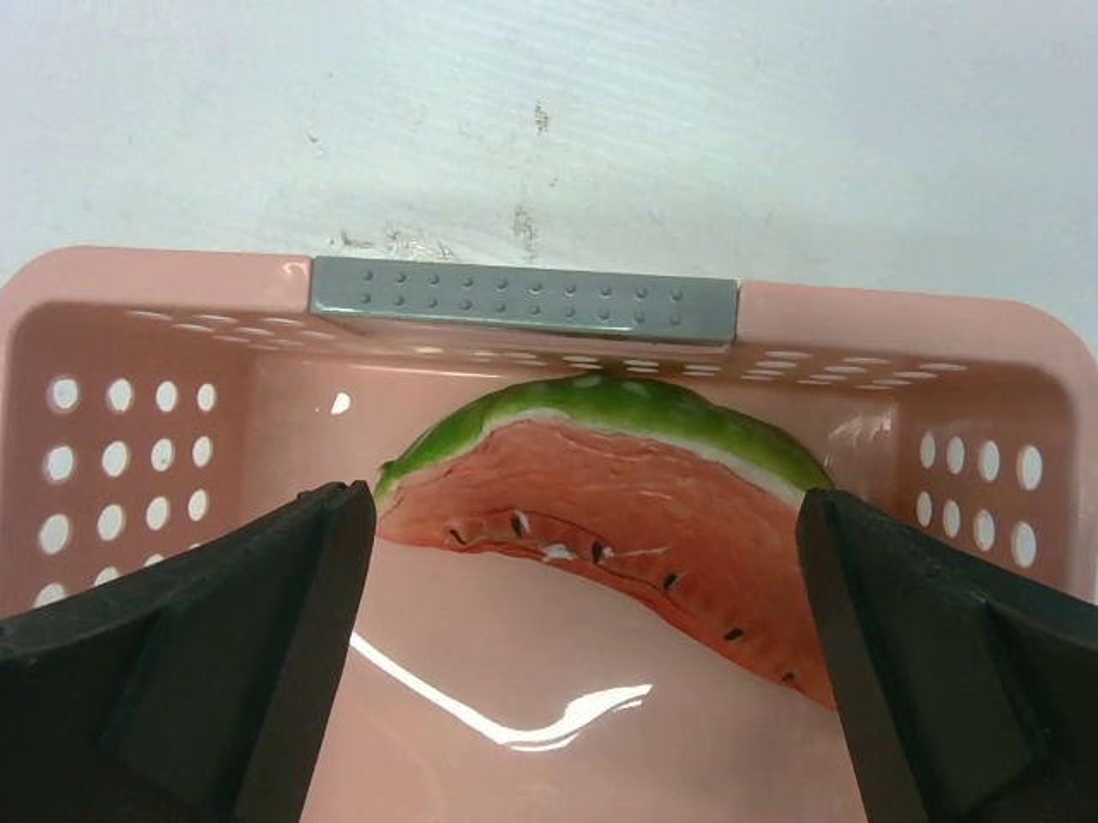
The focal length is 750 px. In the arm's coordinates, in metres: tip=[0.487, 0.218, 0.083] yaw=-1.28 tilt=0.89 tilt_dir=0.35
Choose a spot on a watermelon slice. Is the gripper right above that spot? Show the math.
Watermelon slice: pixel (596, 475)
Where the gripper would land: (595, 488)
Gap right in the image: about 0.000 m
Gap up in the image: about 0.003 m
Image right, in the arm's axes = (cos(yaw), sin(yaw)) = (cos(-1.28), sin(-1.28)) = (0.287, -0.958)
Image up, in the arm's axes = (-sin(yaw), cos(yaw)) = (0.958, 0.287)
Move = gap right * image right + gap up * image up = 0.000 * (0.287, -0.958) + 0.003 * (0.958, 0.287) = (0.003, 0.001) m
New position = tip + move = (0.487, 0.218) + (0.003, 0.001) = (0.490, 0.219) m
Distance to move = sqrt(0.003^2 + 0.001^2) = 0.003 m
Lined up (within 0.02 m)? 0.003 < 0.02, so yes
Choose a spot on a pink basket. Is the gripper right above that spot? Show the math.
Pink basket: pixel (187, 398)
Where the gripper would land: (595, 488)
Gap right in the image: about -0.107 m
Gap up in the image: about 0.022 m
Image right, in the arm's axes = (cos(yaw), sin(yaw)) = (cos(-1.28), sin(-1.28)) = (0.287, -0.958)
Image up, in the arm's axes = (-sin(yaw), cos(yaw)) = (0.958, 0.287)
Move = gap right * image right + gap up * image up = -0.107 * (0.287, -0.958) + 0.022 * (0.958, 0.287) = (-0.010, 0.109) m
New position = tip + move = (0.487, 0.218) + (-0.010, 0.109) = (0.477, 0.327) m
Distance to move = sqrt((-0.010)^2 + 0.109^2) = 0.109 m
Lined up (within 0.02 m)? 0.109 >= 0.02, so no
